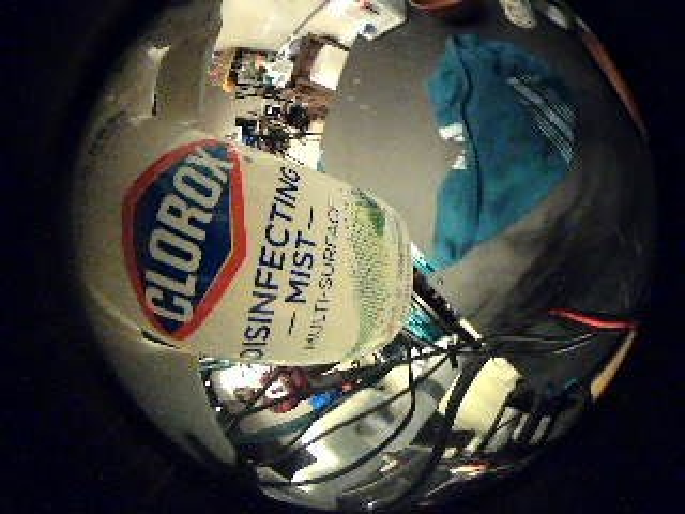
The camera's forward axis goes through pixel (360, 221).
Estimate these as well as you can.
Q: Ranking the point at (249, 116) and the point at (437, 217) by distance from the camera, which comes out farther?
A) the point at (249, 116)
B) the point at (437, 217)
A: A
Q: Check if the point at (433, 112) is closer to camera than the point at (315, 86).
A) Yes
B) No
A: A
Q: Can you see whether the point at (476, 133) or the point at (454, 300) is farther from the camera?
A) the point at (476, 133)
B) the point at (454, 300)
A: B
Q: Please compute the straight-line distance between the point at (454, 300) and the point at (315, 86).
A) 1445 mm
B) 2079 mm
C) 1004 mm
A: A
Q: How far is the point at (414, 133) from where the picture was taken?
A) 450 mm
B) 320 mm
C) 632 mm
D) 888 mm
A: B
Q: If you stretched a string from the point at (249, 116) straight to the point at (437, 217), how long would it be?
A) 18129 mm
B) 5179 mm
C) 9690 mm
A: B
